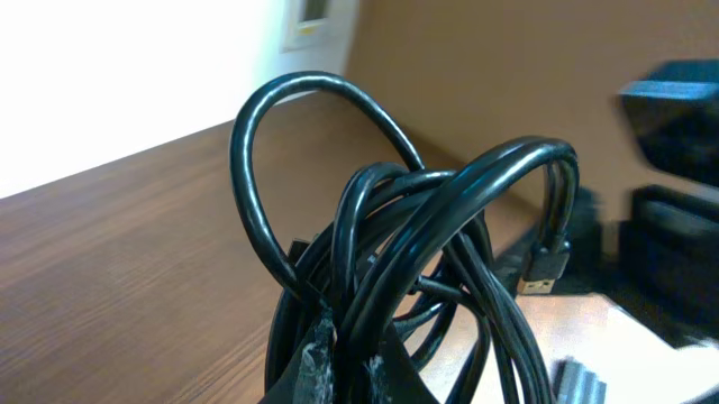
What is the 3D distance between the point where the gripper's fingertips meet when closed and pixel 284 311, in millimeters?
26

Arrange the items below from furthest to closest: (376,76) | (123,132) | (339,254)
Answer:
(376,76) → (123,132) → (339,254)

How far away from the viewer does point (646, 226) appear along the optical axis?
0.184 m

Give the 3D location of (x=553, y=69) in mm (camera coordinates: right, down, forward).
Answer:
(373, -259, 700)

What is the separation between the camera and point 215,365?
42.0 cm

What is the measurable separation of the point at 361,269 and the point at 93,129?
614mm

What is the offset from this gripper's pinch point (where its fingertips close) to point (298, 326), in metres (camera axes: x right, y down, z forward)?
(-0.017, 0.003, 0.013)

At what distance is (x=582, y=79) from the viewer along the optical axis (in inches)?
26.68

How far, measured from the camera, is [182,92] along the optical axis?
0.633m

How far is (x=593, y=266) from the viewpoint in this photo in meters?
0.210

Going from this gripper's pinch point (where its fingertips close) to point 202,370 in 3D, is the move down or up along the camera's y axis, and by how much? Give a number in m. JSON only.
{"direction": "down", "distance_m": 0.158}

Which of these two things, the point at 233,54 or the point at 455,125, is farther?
the point at 455,125

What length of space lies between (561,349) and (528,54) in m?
0.544

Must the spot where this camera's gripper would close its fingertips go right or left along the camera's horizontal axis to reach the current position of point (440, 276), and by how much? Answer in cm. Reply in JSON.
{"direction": "right", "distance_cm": 3.0}

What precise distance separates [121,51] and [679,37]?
85.0cm

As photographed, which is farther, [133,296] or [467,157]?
[467,157]

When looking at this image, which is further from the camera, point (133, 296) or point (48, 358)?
point (133, 296)

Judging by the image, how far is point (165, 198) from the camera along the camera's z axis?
1.885 feet

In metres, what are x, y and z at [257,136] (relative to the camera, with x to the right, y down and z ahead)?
(-0.212, -0.137, 0.753)

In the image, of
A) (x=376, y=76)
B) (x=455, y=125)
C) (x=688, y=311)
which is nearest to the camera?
(x=688, y=311)

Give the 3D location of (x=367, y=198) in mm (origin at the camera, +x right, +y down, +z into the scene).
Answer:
(2, -1, 105)

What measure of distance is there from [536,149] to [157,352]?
1.516 feet

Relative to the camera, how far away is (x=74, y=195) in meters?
0.534

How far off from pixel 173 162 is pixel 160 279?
0.244 metres

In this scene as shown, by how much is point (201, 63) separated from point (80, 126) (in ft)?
0.701

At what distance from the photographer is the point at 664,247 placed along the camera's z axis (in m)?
0.175

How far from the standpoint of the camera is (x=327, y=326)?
0.273 feet
